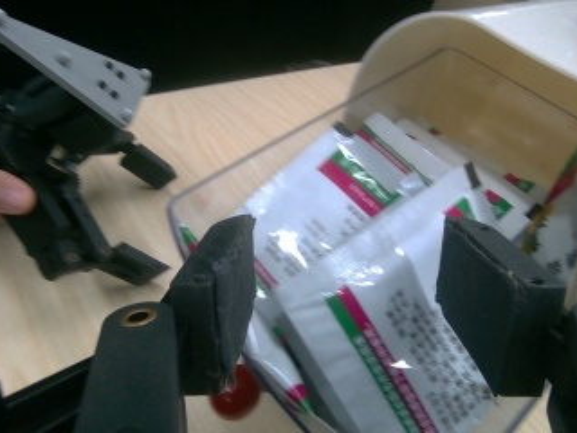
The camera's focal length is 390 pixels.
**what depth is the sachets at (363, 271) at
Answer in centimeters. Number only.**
10.5

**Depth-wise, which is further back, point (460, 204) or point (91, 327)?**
point (91, 327)

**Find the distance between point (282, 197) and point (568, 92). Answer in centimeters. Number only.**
13.0

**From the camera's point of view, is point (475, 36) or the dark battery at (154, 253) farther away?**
Dark battery not visible.

